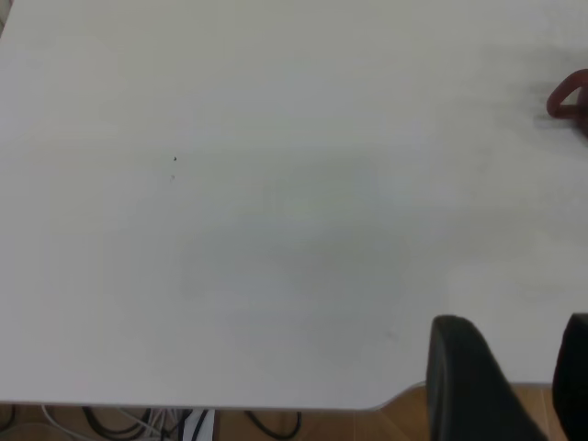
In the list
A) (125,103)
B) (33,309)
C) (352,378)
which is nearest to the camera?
(352,378)

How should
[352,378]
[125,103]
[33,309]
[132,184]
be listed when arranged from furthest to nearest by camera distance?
[125,103], [132,184], [33,309], [352,378]

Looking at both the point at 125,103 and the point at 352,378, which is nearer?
the point at 352,378

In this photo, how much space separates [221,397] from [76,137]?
30.6cm

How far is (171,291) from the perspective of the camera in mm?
499

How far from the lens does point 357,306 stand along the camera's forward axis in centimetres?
48.6

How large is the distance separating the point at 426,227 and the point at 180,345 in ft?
0.796

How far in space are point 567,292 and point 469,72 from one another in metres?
0.250

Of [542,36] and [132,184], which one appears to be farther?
[542,36]

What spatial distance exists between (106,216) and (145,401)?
0.586 ft

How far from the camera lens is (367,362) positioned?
0.465 meters

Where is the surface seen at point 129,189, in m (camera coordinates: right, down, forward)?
(-0.166, -0.036, 0.547)

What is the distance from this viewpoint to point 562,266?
0.495 metres

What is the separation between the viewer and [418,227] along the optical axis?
1.697 ft

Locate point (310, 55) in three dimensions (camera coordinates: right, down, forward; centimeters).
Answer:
(1.1, -18.7, 61.3)

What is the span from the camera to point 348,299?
489mm

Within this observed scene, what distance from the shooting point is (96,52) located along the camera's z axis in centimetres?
62.6

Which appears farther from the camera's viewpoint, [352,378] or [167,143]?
[167,143]

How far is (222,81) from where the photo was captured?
23.69 inches

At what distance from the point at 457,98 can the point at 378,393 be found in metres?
0.310

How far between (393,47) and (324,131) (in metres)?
0.133

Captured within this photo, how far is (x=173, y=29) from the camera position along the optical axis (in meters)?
0.637

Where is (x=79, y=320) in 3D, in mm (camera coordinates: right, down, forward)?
(-191, 81, 491)
